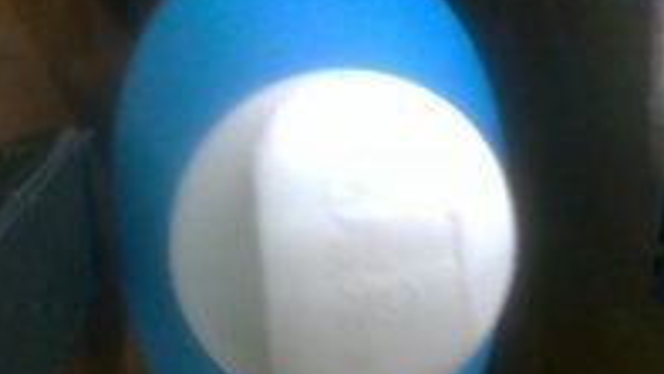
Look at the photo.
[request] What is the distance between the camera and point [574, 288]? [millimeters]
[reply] Roughly 136 mm.
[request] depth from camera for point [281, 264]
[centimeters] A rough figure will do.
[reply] The camera is 6 cm from point [281, 264].
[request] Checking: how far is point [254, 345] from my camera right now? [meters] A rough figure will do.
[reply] 0.07 m from the camera.
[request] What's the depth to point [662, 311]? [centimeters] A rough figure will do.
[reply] Around 10 cm.
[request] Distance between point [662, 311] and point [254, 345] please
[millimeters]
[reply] Close to 56 mm.
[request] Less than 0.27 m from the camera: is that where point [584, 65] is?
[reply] yep
